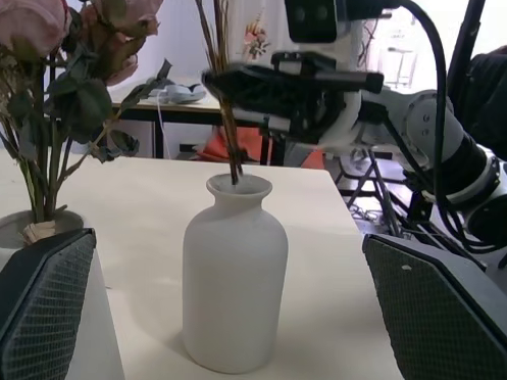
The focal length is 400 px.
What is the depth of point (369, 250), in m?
0.102
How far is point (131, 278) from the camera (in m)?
0.397
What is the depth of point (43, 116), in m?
0.185
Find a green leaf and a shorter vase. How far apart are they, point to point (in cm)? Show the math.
Green leaf: pixel (124, 141), depth ≈ 20.7 cm
Shorter vase: pixel (236, 247), depth ≈ 25.1 cm
Offset in the image plane ≈ 8.4 cm
Depth offset = 25.1 - 20.7 = 4.4 cm
Distance = √(offset in the image plane² + depth offset²) = √(8.4² + 4.4²) = 9.5 cm
